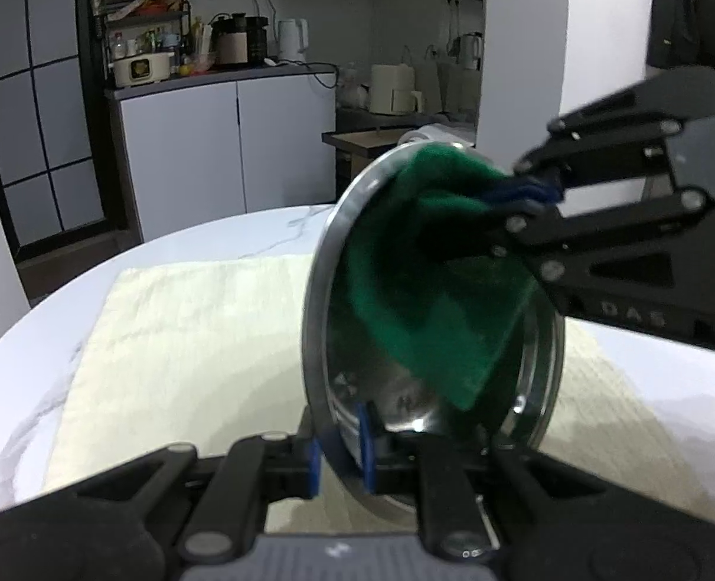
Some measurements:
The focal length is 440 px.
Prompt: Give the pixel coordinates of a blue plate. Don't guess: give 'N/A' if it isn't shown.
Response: N/A

